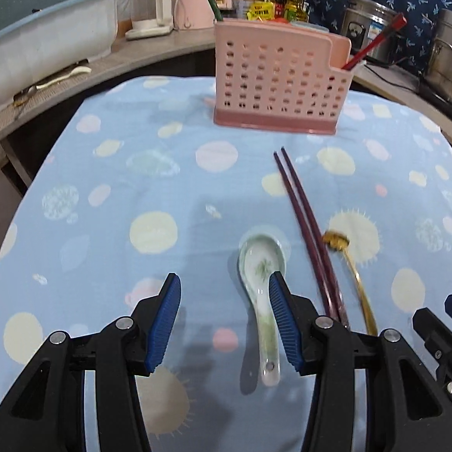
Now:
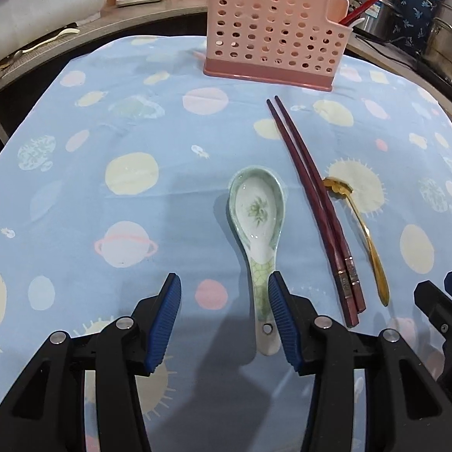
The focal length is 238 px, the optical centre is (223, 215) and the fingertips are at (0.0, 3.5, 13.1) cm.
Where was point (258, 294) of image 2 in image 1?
[263, 340]
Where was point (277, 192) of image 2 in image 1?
[280, 255]
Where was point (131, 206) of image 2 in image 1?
[154, 264]
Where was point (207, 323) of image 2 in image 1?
[222, 363]
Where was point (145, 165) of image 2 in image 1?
[165, 225]
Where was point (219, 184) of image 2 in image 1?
[231, 244]
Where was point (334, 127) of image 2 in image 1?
[336, 178]
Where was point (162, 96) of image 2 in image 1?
[176, 151]
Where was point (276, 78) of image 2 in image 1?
[282, 126]
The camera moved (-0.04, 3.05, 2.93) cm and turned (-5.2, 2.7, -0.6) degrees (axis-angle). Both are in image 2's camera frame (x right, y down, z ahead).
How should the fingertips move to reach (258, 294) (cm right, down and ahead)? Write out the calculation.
In image 1: (263, 340)
Lens distortion: too large to triangulate
Estimated depth ≈ 13.6 cm
Right of the camera ≈ 2.1 cm
Down from the camera ≈ 4.7 cm
Offset = (right, down, depth) - fingertips = (2.1, 4.7, 13.6) - (0.0, 3.5, 13.1) = (2.1, 1.2, 0.5) cm
Between the fingers? maybe
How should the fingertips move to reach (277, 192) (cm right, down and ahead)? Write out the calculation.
In image 1: (280, 255)
Lens distortion: small
With the camera's turn undone = (280, 255) rotated by (5.2, -2.7, 0.6) degrees = (267, 233)
Parallax in y = 233 - 192 = 41 px
Pixels from centre = 233 - 215 = 18 px
Depth = (focal length × move down - pixels from centre × move ahead) / parallax = (238 × 3.05 - 18 × 2.93) / 41 = (725.9 - 52.74) / 41 = 673.16 / 41 = 16.4 cm
Right of the camera = (x - centre x) × depth / focal length = (277 - 223) × 16.4 / 238 = 3.7 cm
Down from the camera = (y - centre y) × depth / focal length = (192 - 215) × 16.4 / 238 = -1.6 cm
Offset = (right, down, depth) - fingertips = (3.7, -1.6, 16.4) - (0.0, 3.5, 13.1) = (3.7, -5.1, 3.3) cm
Between the fingers? no
